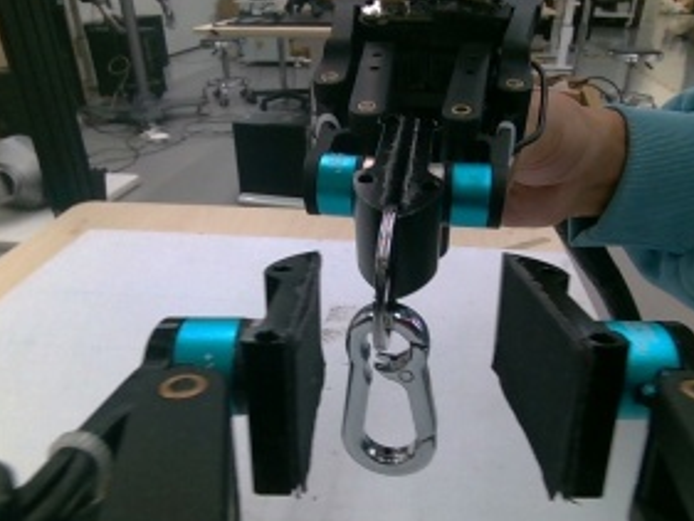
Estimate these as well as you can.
Question: Give me the range from the camera to the silver carabiner near (391, 408). [cm]
Answer: Around 34 centimetres.

Question: Is the spot at pixel (559, 280) nearer to the camera than the spot at pixel (144, 267), or the other way round?
Answer: The spot at pixel (559, 280).

Question: What's the z-distance of the spot at pixel (579, 445) from the camera in cm?
Answer: Around 8 centimetres.

Question: please estimate depth for the spot at pixel (668, 154)
[cm]
Answer: Around 24 centimetres.

Question: How far from the camera would you say the spot at pixel (596, 364) is in cm?
Answer: Around 7 centimetres.

Question: Relative to the camera, is the spot at pixel (58, 472) nearer than the spot at pixel (114, 282)?
Answer: Yep.

Question: If I drew a straight line from the spot at pixel (144, 267) to the silver carabiner near (391, 408), how long would it be in cm?
Answer: Around 29 centimetres.

